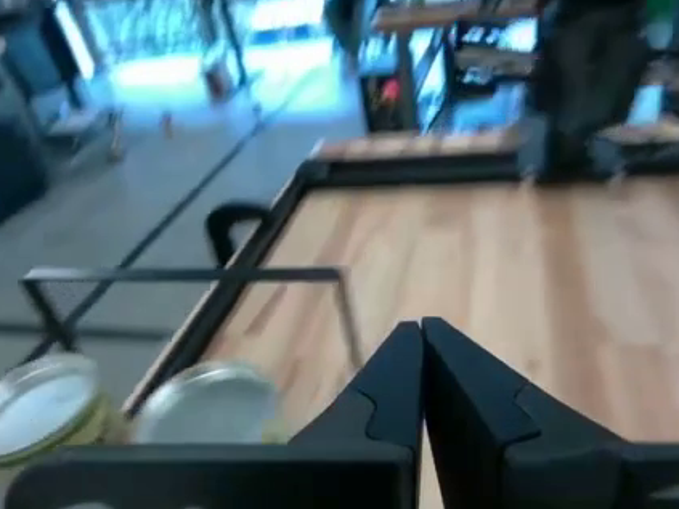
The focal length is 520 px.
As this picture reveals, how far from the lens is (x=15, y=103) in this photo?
10.603ft

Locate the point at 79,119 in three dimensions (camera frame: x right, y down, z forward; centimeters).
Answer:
(-185.9, -96.9, 381.4)

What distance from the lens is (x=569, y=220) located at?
0.580 metres

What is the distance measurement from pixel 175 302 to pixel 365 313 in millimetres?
1708

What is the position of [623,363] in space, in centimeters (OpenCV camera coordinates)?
(22.7, 8.7, 40.1)

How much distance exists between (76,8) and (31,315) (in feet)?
9.579

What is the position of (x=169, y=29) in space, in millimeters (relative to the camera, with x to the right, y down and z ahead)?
(-1307, -1737, 4063)

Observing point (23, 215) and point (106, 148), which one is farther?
point (106, 148)

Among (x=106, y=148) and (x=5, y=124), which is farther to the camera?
(x=106, y=148)

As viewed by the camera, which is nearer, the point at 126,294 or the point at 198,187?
the point at 126,294

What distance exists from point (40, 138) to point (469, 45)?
3942mm

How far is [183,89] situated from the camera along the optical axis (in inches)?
168.47

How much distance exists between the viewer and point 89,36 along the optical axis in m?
4.127

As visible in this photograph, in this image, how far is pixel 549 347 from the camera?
429mm

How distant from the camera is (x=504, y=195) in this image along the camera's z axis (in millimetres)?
650

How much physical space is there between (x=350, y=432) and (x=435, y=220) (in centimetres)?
58.3

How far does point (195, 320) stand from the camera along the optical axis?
0.527m

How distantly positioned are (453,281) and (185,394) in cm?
33.2

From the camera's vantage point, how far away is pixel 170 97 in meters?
4.320

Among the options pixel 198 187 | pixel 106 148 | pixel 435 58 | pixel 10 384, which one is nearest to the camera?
pixel 10 384

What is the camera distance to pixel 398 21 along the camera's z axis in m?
1.814

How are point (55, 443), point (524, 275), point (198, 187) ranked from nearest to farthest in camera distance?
point (55, 443) → point (524, 275) → point (198, 187)

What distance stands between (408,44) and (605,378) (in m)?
1.696
